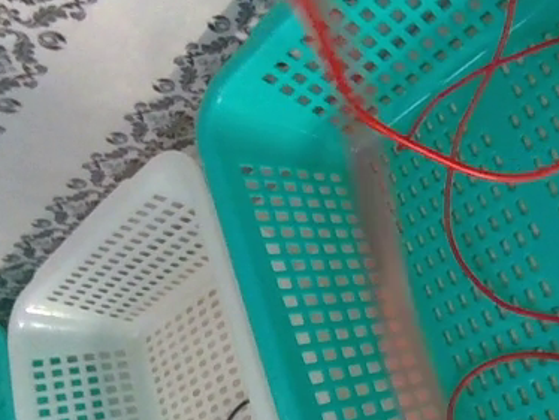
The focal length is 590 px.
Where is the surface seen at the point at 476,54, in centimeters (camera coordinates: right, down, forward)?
(11.5, -9.0, 34.6)

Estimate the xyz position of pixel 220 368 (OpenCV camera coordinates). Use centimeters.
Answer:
(-4.6, 12.4, 45.3)

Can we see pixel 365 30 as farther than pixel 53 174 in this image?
No

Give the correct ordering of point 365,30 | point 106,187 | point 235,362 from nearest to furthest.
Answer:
point 365,30 → point 235,362 → point 106,187

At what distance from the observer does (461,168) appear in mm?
315

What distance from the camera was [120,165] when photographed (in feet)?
1.505

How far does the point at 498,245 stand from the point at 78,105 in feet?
0.907

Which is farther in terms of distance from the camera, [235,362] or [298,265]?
[235,362]

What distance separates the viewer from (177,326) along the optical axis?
0.498 metres

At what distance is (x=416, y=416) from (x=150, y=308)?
271mm

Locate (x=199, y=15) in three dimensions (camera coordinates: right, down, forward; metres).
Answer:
(-0.047, -0.114, 0.360)

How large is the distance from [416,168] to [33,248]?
0.345 meters

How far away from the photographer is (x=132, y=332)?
52.6 centimetres

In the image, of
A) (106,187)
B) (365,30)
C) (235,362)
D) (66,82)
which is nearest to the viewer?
(365,30)

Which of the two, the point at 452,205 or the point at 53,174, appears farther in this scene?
the point at 53,174

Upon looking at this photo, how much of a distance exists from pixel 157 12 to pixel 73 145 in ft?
0.416

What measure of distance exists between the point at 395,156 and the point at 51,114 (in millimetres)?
224

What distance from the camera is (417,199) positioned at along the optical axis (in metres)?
0.360

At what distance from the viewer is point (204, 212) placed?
13.45 inches

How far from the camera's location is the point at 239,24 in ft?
1.232

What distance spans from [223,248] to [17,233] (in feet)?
0.834

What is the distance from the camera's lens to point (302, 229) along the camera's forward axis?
348 millimetres

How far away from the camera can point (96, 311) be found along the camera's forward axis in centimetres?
50.4
